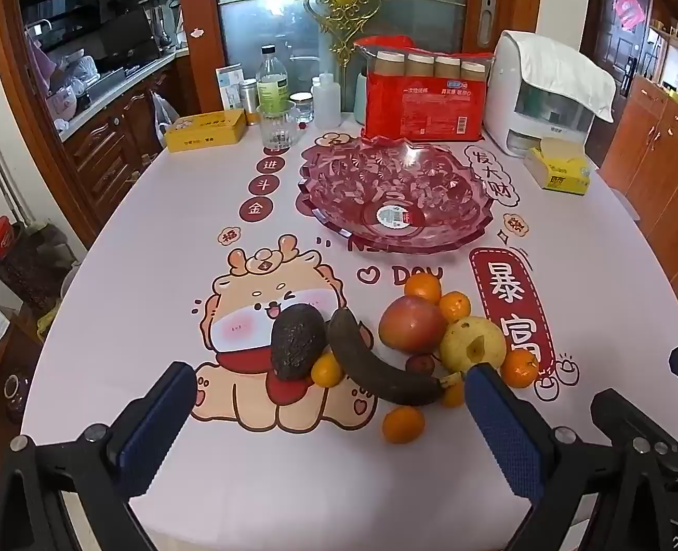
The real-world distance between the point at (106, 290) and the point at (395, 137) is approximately 0.61 m.
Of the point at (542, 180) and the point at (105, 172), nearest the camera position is the point at (542, 180).
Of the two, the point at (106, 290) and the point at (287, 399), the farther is the point at (106, 290).
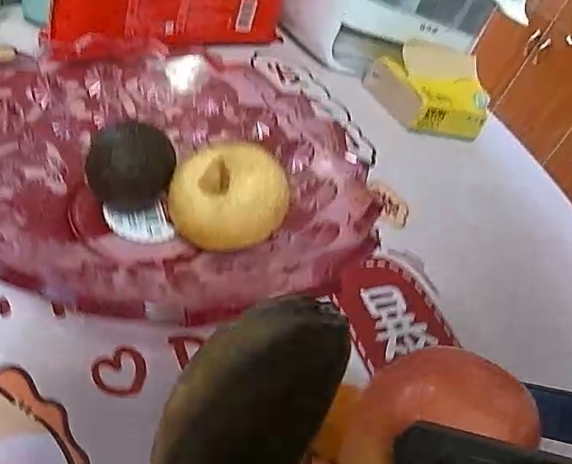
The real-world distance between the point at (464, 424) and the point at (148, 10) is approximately 0.48 m.
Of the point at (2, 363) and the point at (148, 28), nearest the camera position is the point at (2, 363).
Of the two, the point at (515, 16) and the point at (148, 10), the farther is the point at (515, 16).
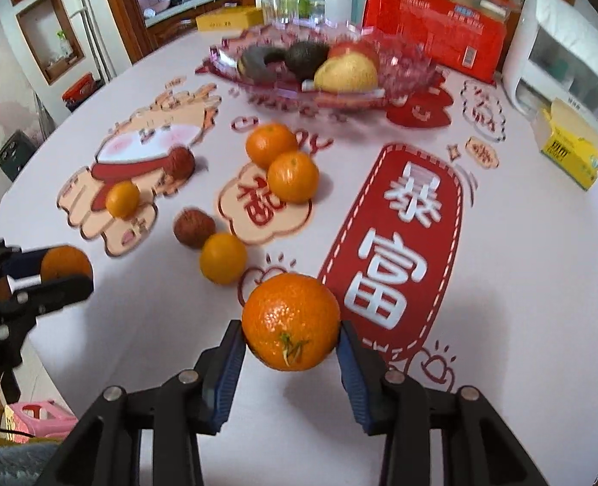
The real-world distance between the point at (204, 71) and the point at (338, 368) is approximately 0.46 m.
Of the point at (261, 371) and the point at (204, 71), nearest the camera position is the point at (261, 371).
